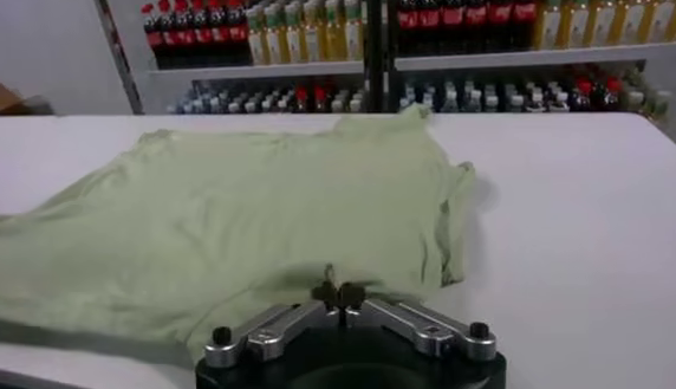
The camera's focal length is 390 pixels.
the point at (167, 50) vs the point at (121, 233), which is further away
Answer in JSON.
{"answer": "point at (167, 50)"}
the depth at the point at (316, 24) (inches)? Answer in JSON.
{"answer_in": 55.1}
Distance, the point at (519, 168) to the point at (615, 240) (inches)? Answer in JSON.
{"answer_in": 6.2}
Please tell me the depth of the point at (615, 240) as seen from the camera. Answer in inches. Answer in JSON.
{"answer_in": 15.6}
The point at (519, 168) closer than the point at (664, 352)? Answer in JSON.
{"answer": false}
